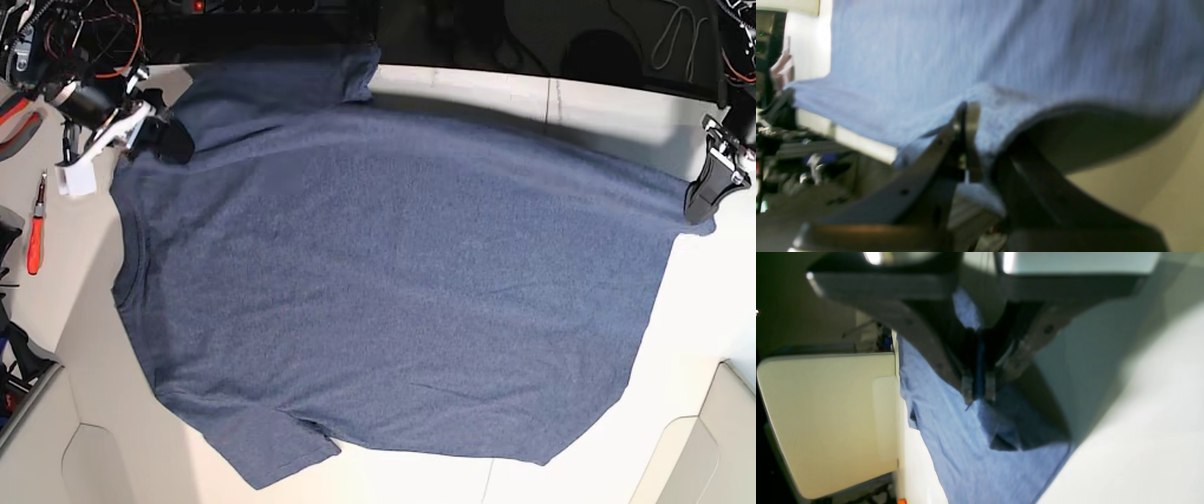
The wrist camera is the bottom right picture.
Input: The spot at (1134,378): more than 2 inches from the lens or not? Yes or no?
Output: Yes.
